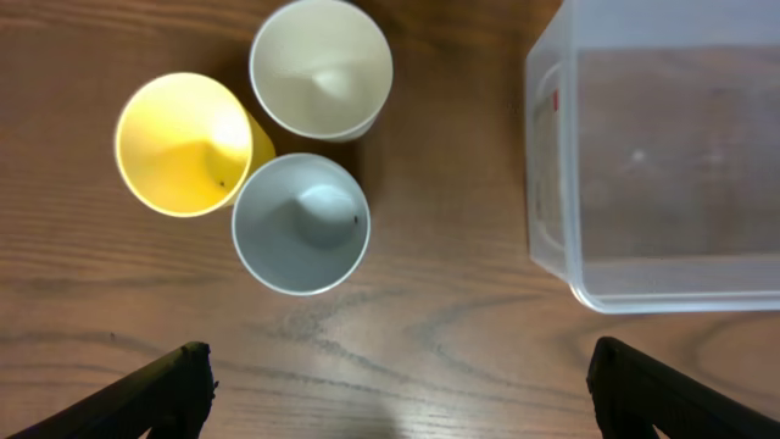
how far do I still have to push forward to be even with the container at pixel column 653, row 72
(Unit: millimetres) About 251 mm along the axis.
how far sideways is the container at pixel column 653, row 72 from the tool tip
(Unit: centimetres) Approximately 20.1 cm right.
